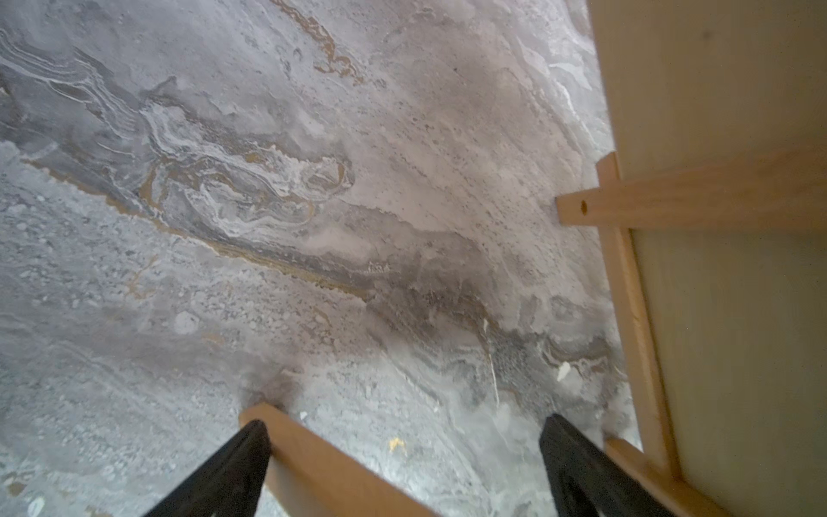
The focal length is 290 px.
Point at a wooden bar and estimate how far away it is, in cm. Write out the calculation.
Pixel: (616, 239)
Endpoints: (613, 227), (665, 476)
Apparent size = √((665 - 613)² + (476 - 227)²) = 254 px
Actual size ≈ 11.7 cm
Depth = focal length × actual size / apparent size = 290 × 11.7 / 254 = 13.4 cm
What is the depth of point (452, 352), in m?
0.170
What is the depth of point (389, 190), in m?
0.168
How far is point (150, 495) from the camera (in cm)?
12.9
